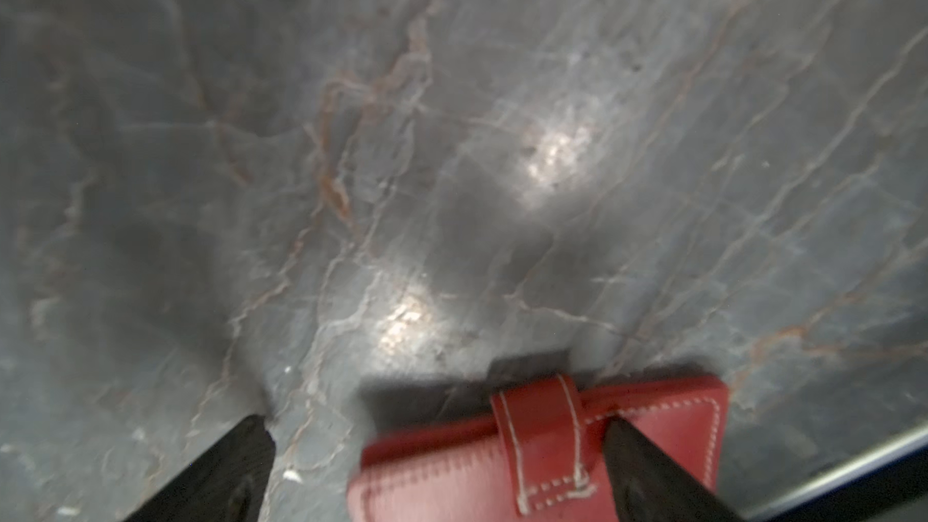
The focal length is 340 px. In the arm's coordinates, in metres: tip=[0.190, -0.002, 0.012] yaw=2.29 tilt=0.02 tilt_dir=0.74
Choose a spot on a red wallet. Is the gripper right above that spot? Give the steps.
Red wallet: at (499, 472)
Spot straight below the gripper: (436, 432)
Gap right in the image: about 0.018 m
Gap up in the image: about -0.010 m
Image right, in the arm's axes = (cos(yaw), sin(yaw)) = (cos(2.29), sin(2.29)) = (-0.659, 0.752)
Image up, in the arm's axes = (-sin(yaw), cos(yaw)) = (-0.752, -0.659)
Move = gap right * image right + gap up * image up = 0.018 * (-0.659, 0.752) + (-0.010) * (-0.752, -0.659) = (-0.004, 0.020) m
Goal = tip + move = (0.190, -0.002) + (-0.004, 0.020) = (0.186, 0.018) m
Length of the move = sqrt((-0.004)^2 + 0.020^2) = 0.02040 m
Lined up (within 0.02 m)? 0.02040 >= 0.02, so no
